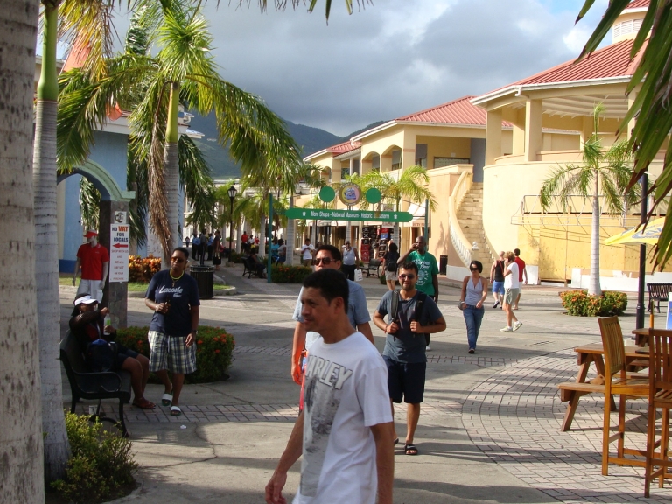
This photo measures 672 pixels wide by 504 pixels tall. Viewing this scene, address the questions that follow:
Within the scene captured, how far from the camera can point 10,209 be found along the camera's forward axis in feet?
9.60

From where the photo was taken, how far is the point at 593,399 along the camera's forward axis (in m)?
9.74

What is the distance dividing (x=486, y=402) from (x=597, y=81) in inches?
993

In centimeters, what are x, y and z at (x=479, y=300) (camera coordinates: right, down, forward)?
(226, 77, 1262)

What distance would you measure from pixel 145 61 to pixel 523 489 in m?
9.92

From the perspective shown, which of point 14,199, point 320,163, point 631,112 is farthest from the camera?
point 320,163

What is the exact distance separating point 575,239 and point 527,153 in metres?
4.50

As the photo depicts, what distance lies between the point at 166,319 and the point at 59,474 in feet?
8.41

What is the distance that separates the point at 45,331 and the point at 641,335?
6.98 m

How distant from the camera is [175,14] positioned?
1251cm

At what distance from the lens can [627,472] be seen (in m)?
6.54

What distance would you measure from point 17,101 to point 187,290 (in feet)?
15.6

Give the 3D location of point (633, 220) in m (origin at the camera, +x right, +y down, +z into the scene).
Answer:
(11.34, -1.18, 30.76)

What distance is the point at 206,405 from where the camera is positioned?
8132mm

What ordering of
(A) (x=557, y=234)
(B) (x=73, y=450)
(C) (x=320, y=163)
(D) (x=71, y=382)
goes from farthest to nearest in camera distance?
(C) (x=320, y=163) → (A) (x=557, y=234) → (D) (x=71, y=382) → (B) (x=73, y=450)

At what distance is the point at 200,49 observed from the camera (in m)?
12.6

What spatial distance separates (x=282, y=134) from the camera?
547 inches

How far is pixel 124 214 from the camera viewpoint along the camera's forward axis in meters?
11.5

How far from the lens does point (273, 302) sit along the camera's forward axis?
822 inches

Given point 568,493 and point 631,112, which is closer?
point 631,112

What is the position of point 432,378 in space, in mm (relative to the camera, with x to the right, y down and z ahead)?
(1276, 1675, 10535)

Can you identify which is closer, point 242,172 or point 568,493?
point 568,493

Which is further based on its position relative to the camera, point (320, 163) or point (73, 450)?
point (320, 163)
